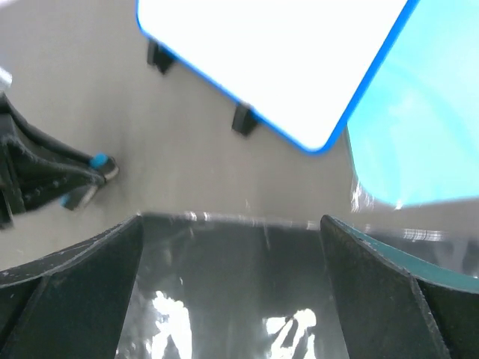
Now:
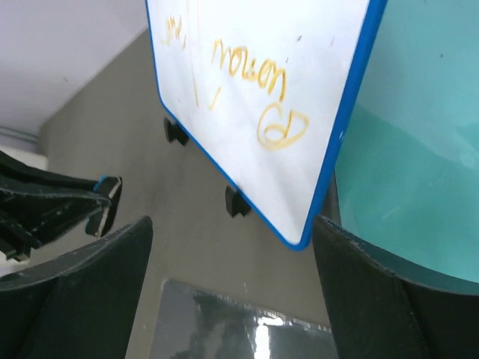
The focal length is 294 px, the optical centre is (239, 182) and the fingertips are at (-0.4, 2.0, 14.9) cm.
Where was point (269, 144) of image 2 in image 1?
[292, 52]
